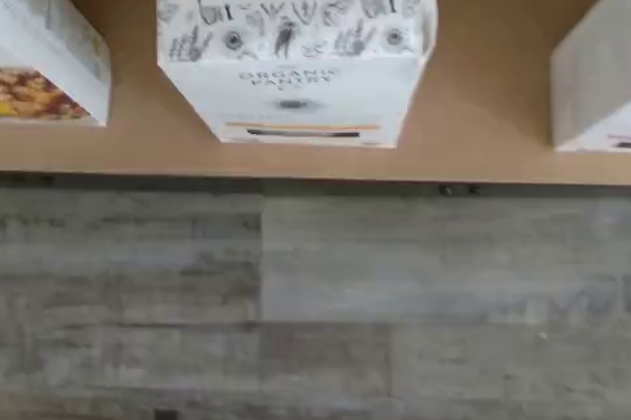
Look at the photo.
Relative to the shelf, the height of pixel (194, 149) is 0.000 m.
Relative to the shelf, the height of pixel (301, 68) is 0.168 m.
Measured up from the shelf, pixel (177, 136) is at 0.000 m.
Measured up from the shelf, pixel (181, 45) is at 0.182 m.
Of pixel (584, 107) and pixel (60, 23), pixel (60, 23) is higher.
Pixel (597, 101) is 0.091 m above the shelf.
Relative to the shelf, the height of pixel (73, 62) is 0.079 m.
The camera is 0.522 m above the shelf.
